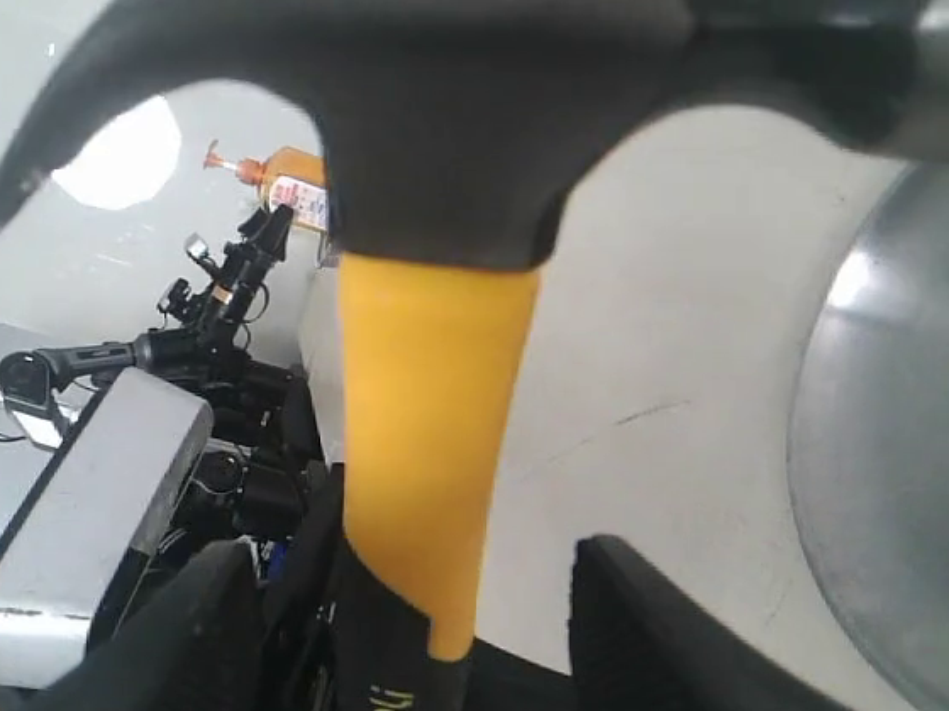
Query: Say whether the arm needs to shift left or right to align with the plate near [883, 469].
Result: right
Query: how far ahead of the gripper tips is the plate near [883, 469] along its axis
Use cm.
Result: ~13.9 cm
